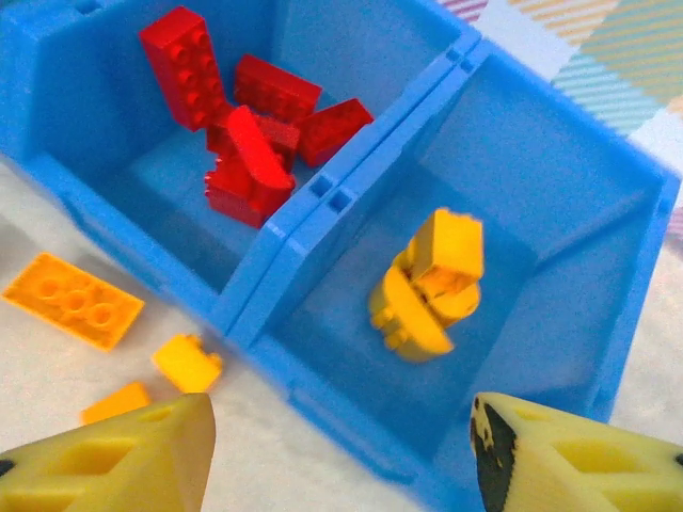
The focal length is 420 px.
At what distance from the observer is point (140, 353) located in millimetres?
242

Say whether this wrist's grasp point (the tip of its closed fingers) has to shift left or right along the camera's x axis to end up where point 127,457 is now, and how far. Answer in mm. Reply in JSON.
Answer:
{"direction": "left", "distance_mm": 34}

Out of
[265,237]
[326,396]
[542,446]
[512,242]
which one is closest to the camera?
[542,446]

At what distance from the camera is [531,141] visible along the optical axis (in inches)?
11.15

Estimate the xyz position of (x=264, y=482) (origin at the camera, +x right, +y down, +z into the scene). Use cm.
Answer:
(-4.0, 12.5, 23.1)

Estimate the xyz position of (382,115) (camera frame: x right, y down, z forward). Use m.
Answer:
(0.023, -0.072, 0.212)

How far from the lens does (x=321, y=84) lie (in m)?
0.35

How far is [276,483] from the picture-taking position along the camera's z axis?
0.762ft

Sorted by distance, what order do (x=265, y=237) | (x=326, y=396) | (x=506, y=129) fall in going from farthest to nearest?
(x=506, y=129), (x=326, y=396), (x=265, y=237)

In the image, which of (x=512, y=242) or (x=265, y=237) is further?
(x=512, y=242)

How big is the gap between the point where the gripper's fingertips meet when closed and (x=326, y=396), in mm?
113

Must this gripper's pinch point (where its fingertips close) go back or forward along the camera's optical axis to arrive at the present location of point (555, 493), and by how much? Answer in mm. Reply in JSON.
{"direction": "back", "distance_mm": 34}

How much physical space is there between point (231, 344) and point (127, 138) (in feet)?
0.53

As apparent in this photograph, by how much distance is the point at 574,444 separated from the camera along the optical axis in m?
0.07

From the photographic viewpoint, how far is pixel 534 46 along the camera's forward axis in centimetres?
37.3

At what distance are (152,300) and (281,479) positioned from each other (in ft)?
0.43

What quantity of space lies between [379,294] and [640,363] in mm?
234

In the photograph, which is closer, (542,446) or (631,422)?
(542,446)

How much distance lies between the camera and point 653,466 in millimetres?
60

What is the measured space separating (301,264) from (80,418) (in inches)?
6.15

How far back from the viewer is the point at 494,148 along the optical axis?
302 millimetres

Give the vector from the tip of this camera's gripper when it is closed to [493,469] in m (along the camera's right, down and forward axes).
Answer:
(0.029, 0.007, -0.011)

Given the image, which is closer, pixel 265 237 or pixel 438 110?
pixel 265 237

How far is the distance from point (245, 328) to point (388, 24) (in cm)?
22.6

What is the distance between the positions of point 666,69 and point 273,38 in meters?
0.32

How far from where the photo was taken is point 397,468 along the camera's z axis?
7.83 inches

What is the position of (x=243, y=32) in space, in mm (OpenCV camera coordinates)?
(-68, -165, 306)
